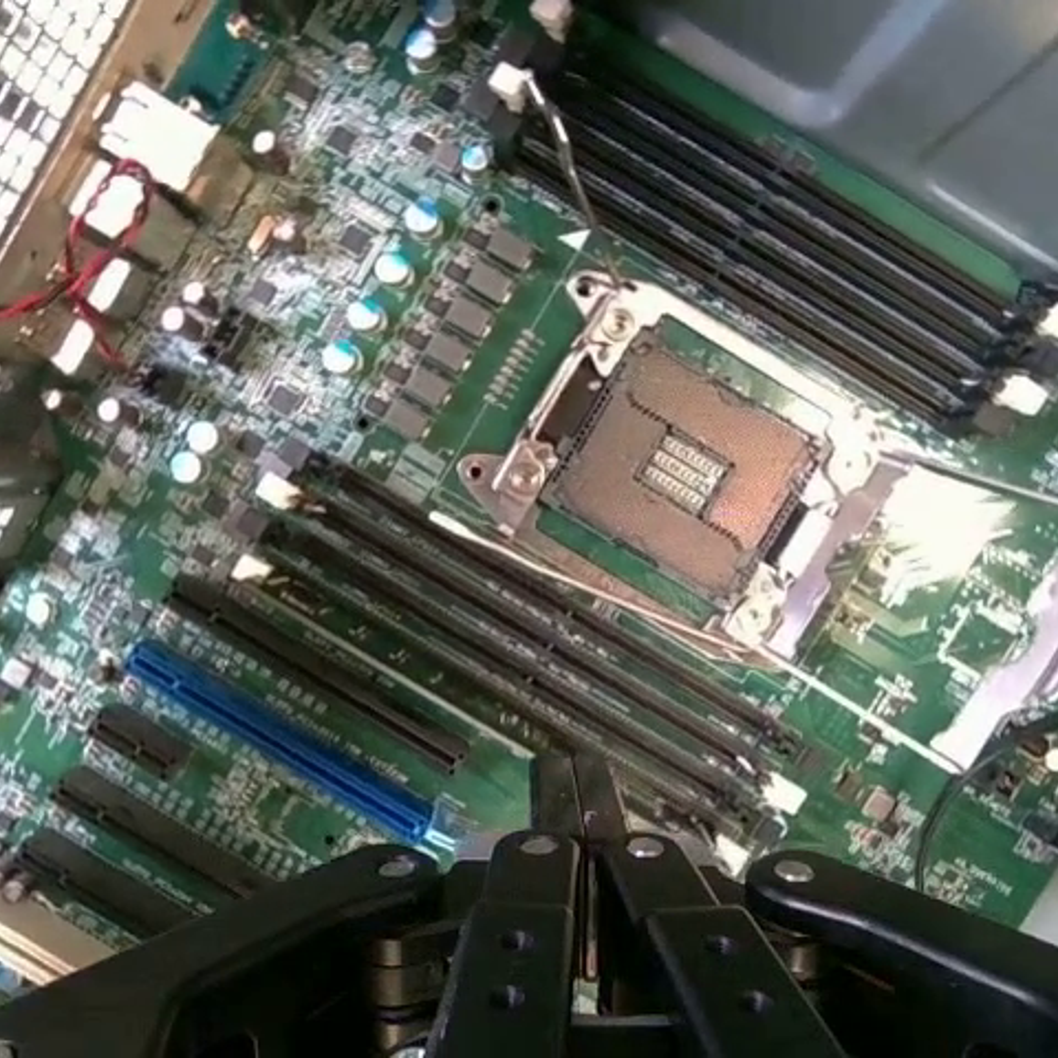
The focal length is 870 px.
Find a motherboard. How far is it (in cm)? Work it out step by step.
Position in the image: (503, 439)
Endpoints: (52, 421), (986, 742)
Size in the image = sqrt((986 - 52)**2 + (742 - 421)**2) = 988 px
Physical size ~ 23.9 cm
Distance from the camera = focal length * physical size / size in the image = 870 * 23.9 / 988 = 21.0 cm
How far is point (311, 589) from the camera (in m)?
0.231
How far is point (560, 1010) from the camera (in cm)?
7.4
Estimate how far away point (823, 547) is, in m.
0.226
